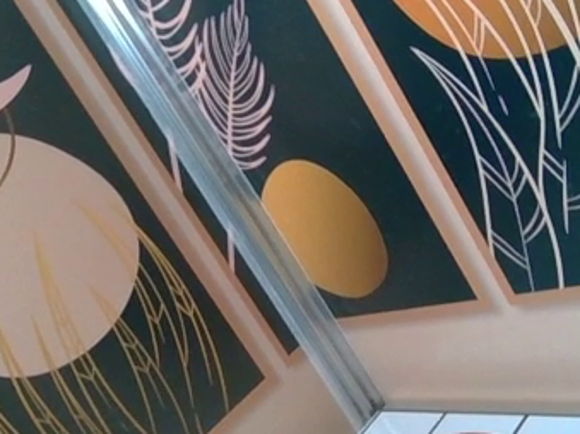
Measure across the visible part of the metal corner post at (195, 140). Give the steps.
Actual size ≈ 5.3 cm
Edge pixels: (177, 152), (214, 128)
Size in the image = √((214 - 177)² + (152 - 128)²) = 44 px
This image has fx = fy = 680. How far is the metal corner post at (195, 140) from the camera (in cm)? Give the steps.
Distance from the camera = focal length · actual size / size in the image = 680 · 5.3 / 44 = 81.9 cm
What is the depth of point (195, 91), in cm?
77.8
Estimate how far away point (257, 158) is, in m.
0.772
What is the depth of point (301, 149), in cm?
71.3
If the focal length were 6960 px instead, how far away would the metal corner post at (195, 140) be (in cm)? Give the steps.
Distance from the camera = focal length · actual size / size in the image = 6960 · 5.3 / 44 = 838.4 cm
